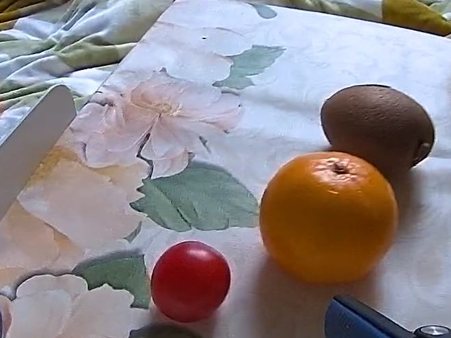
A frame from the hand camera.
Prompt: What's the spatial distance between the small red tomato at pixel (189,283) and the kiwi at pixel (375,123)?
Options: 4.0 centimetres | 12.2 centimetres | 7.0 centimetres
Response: 12.2 centimetres

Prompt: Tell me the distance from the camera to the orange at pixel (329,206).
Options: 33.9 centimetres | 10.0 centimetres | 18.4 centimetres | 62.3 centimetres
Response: 18.4 centimetres

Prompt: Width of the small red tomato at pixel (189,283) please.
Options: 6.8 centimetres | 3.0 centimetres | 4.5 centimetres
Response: 3.0 centimetres

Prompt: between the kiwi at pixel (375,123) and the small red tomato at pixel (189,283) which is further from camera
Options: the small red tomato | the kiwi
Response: the kiwi

